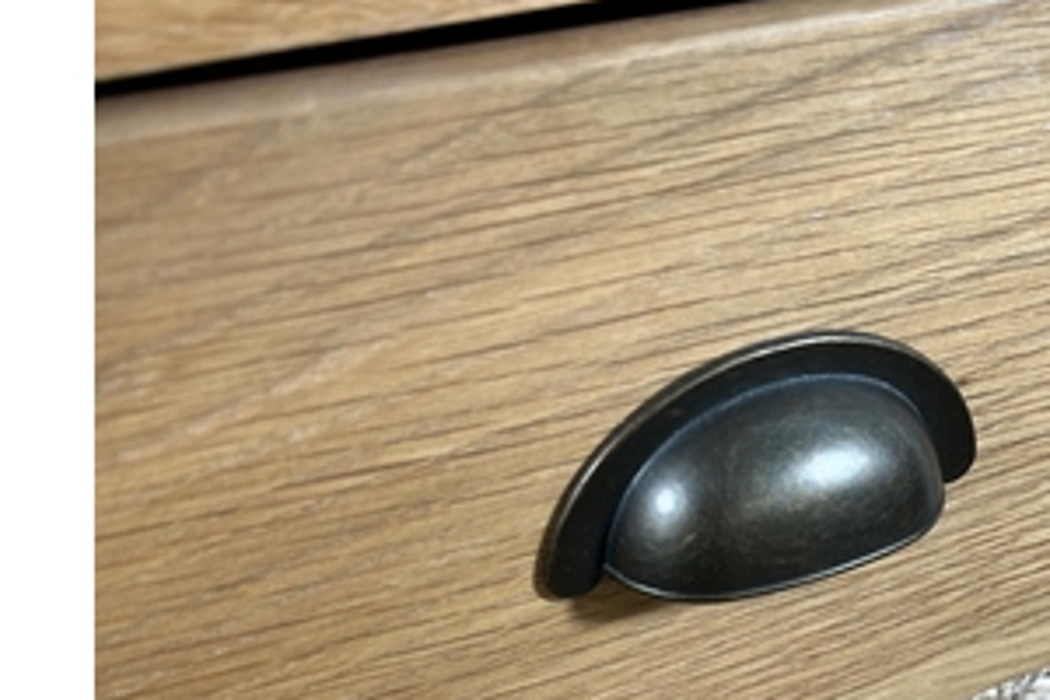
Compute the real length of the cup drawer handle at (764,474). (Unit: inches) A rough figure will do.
I'd say 3 inches.

